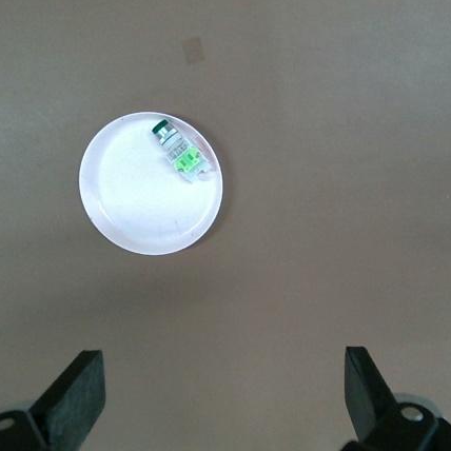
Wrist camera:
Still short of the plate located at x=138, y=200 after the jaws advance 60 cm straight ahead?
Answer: no
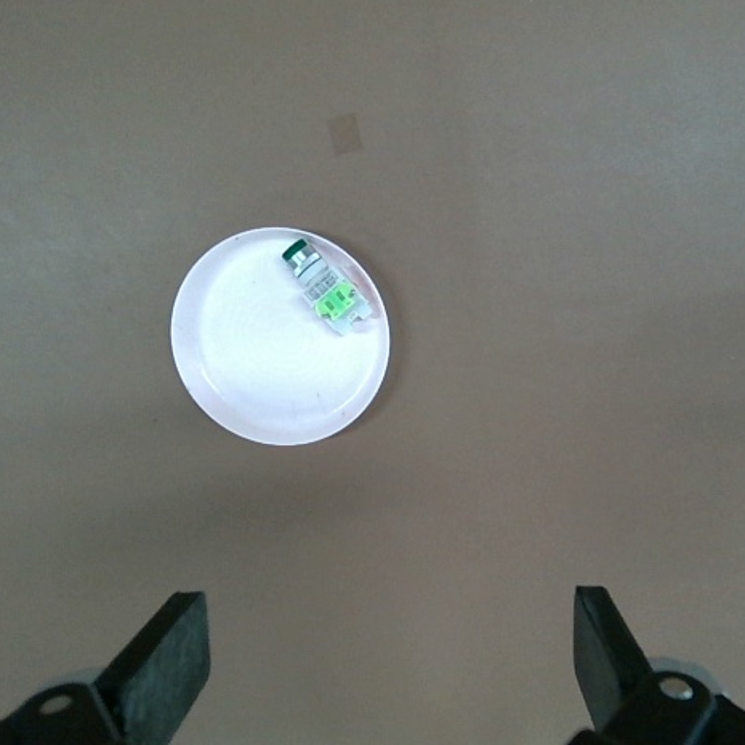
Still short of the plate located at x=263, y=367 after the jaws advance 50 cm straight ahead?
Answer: no
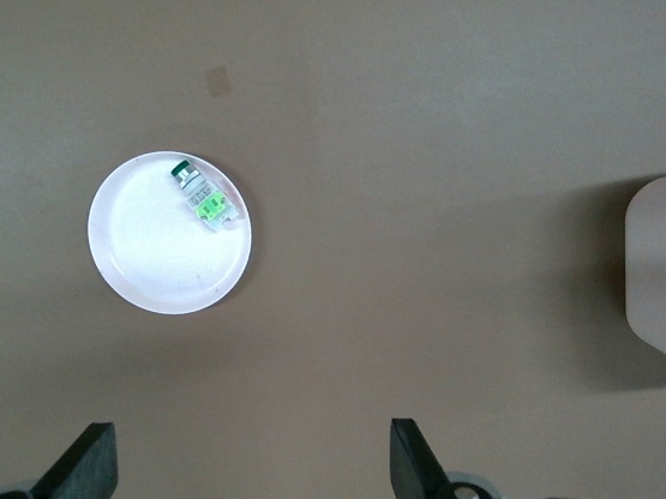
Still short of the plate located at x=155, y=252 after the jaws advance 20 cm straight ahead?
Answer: yes
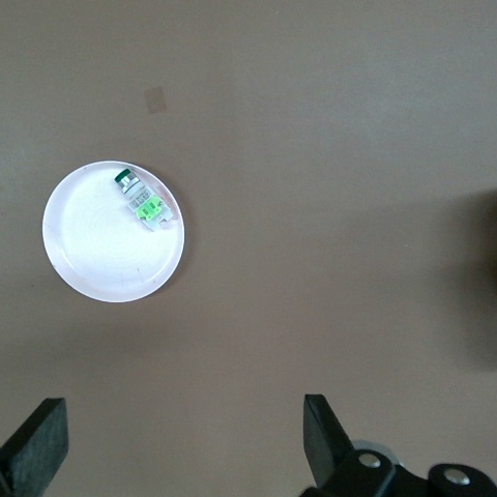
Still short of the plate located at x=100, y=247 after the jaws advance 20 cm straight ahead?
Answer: yes
